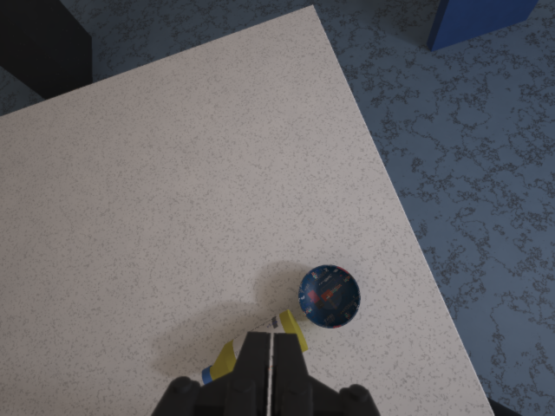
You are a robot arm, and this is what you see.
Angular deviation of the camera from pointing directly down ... 23°
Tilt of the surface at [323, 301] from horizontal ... 1°
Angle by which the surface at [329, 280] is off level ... 30°
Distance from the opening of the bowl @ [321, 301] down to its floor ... 3 centimetres
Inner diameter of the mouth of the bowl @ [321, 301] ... 9 centimetres
